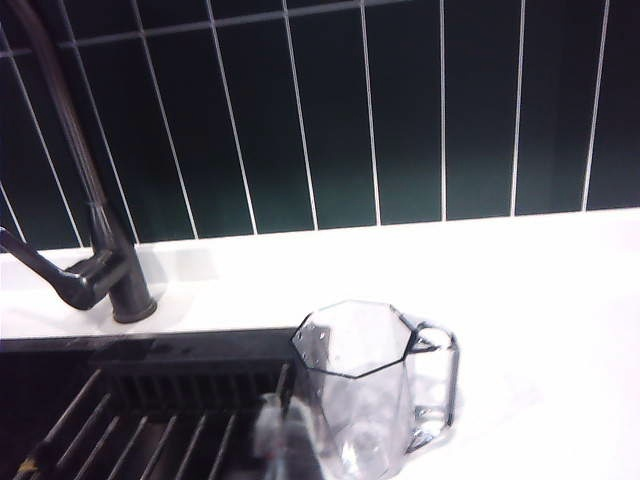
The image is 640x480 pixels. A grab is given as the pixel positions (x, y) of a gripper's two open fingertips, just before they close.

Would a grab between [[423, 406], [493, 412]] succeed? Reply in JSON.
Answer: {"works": false, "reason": "off_balance"}

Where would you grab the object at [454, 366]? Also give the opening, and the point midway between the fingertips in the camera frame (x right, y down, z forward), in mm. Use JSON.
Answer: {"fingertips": [[436, 372], [472, 375]], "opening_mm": 29, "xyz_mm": [109, 115, 387]}

